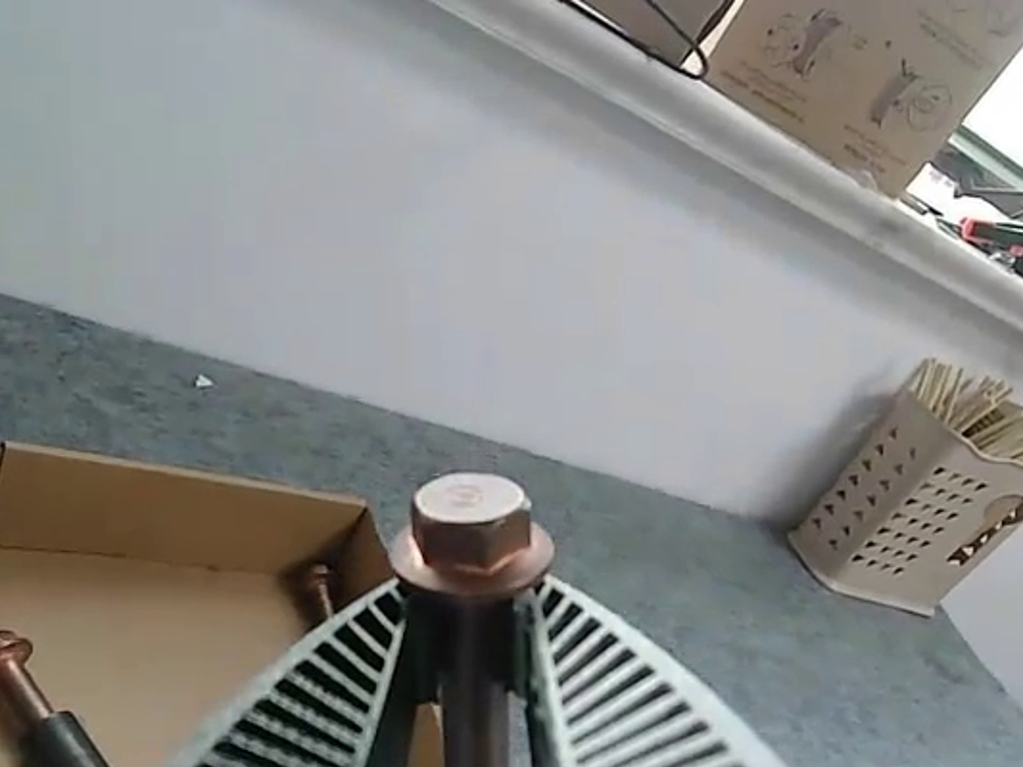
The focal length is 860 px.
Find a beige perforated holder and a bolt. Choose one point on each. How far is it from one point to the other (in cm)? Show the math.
Beige perforated holder: at (924, 507), depth ≈ 65.8 cm
Bolt: at (473, 557), depth ≈ 10.6 cm
Gap in the image plane ≈ 32.5 cm
Depth gap = 65.8 − 10.6 = 55.2 cm
Distance = √(gap in the image plane² + depth gap²) = √(32.5² + 55.2²) = 64.1 cm
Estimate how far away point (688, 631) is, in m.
0.544
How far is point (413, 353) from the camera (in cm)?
55.2
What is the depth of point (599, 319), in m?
0.570
